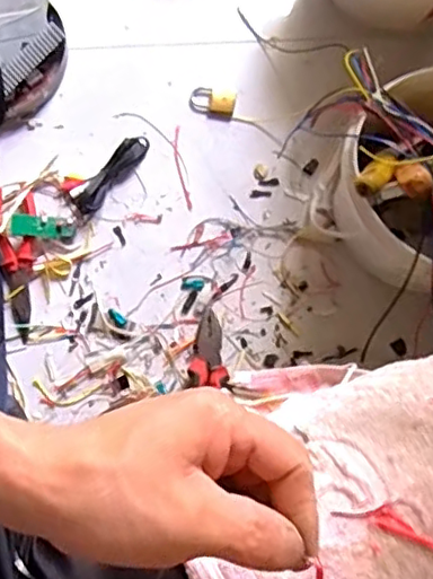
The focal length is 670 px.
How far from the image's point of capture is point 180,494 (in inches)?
10.75

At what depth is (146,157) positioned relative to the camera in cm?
84.2

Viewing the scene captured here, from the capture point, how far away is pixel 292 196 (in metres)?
0.849

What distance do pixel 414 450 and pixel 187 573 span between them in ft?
0.444

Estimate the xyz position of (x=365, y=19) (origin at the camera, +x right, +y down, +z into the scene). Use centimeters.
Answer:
(20.0, -36.2, 88.6)

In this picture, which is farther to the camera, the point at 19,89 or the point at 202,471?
the point at 19,89

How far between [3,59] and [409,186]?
0.544 m

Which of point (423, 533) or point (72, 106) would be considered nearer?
point (423, 533)

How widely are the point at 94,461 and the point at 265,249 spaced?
1.885ft

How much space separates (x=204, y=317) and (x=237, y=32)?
38.6 cm

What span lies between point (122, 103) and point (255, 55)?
190 millimetres

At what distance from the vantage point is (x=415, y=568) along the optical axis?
1.195 feet

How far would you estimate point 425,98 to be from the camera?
784 millimetres

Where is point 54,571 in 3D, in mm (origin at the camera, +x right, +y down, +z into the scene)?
(-96, 162, 410)

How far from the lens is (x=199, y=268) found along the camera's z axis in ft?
2.706

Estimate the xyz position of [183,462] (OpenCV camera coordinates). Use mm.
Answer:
(-14, 68, 282)

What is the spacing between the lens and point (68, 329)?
801mm

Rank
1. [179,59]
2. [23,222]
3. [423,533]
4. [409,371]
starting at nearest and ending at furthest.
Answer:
[423,533]
[409,371]
[23,222]
[179,59]

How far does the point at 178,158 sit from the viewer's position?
85.2 cm

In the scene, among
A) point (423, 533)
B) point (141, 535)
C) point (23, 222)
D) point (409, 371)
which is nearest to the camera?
point (141, 535)

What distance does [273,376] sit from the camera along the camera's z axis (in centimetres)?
54.7

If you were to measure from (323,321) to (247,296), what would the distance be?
0.092 metres

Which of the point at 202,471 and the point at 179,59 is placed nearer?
the point at 202,471
